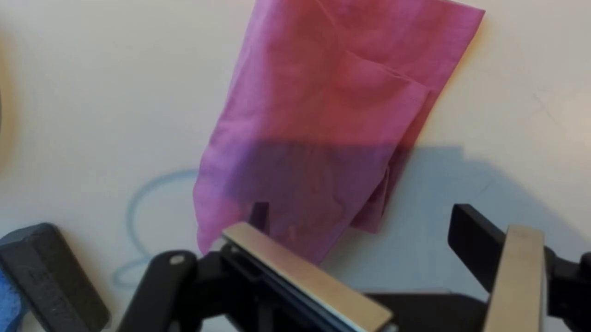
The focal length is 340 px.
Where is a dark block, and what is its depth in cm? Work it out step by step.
Location: (56, 276)
Opposite edges: (25, 300), (80, 266)
Size in the image = √((80 − 25)² + (300 − 266)²) = 65 px
Real size ≈ 6.1 cm
Distance = focal length × real size ÷ size in the image = 340 × 6.1 ÷ 65 = 31.9 cm
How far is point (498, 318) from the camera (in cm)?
7.5
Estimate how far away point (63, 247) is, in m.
0.331
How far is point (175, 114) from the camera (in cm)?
27.5
